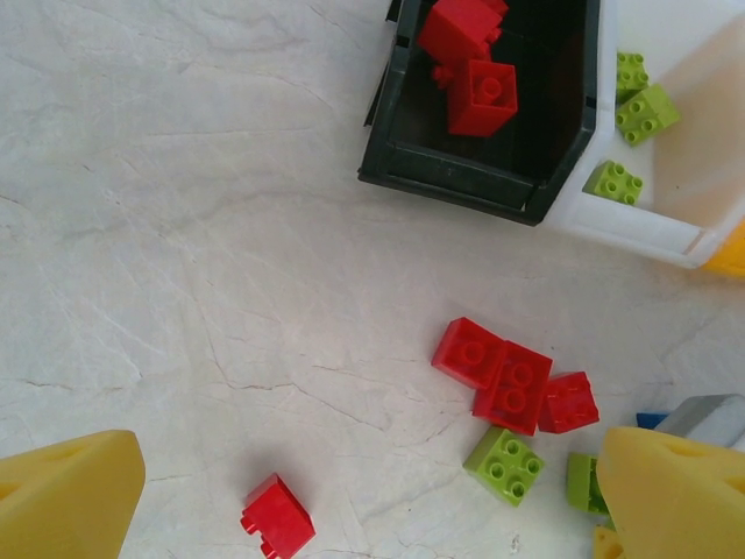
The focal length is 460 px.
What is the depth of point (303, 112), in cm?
30.4
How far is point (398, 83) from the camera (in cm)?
23.8
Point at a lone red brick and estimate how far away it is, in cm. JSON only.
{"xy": [277, 515], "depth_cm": 22.1}
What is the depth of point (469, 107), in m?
0.283
